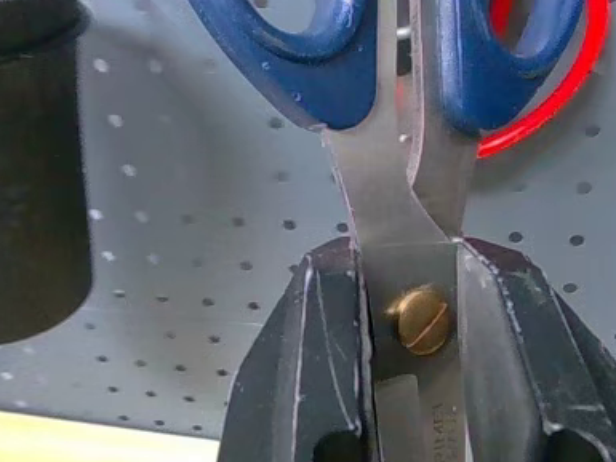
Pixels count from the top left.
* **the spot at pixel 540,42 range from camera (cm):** 10
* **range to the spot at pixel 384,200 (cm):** 10
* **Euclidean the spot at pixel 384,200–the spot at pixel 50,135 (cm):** 14
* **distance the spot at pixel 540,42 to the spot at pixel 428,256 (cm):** 4
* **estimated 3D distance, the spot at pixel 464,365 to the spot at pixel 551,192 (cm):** 16
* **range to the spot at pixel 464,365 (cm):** 9
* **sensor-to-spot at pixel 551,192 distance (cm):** 24
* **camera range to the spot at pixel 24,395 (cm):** 41
